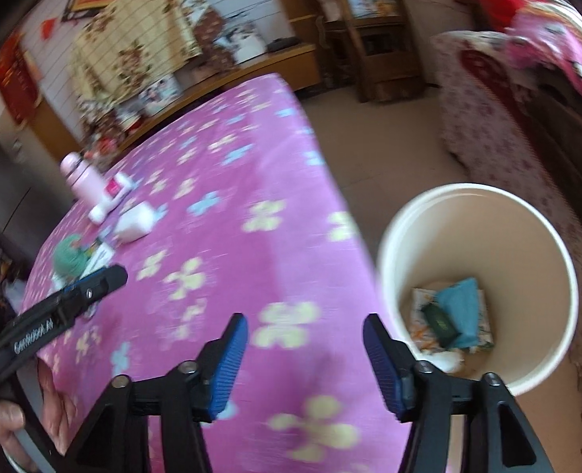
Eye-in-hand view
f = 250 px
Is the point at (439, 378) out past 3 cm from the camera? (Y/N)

Y

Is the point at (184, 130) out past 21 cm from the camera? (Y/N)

Y

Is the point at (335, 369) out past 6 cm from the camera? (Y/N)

Y

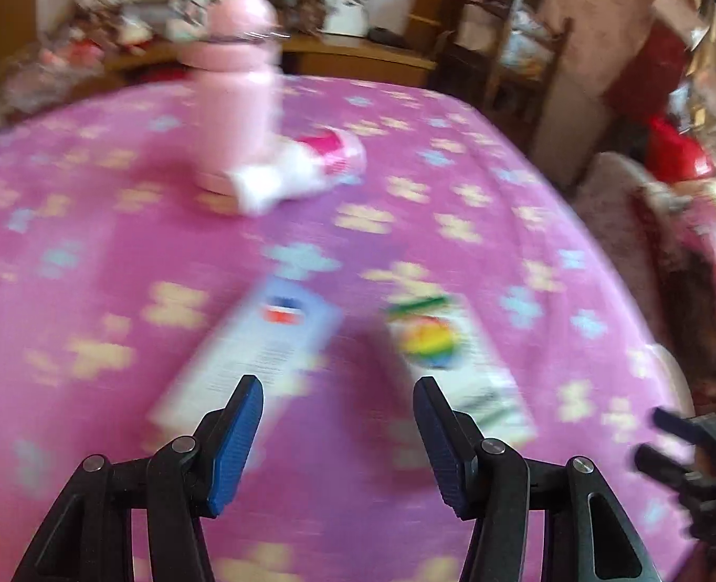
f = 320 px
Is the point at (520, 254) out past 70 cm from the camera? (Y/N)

N

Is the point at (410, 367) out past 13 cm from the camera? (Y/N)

Y

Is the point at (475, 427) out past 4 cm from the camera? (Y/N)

Y

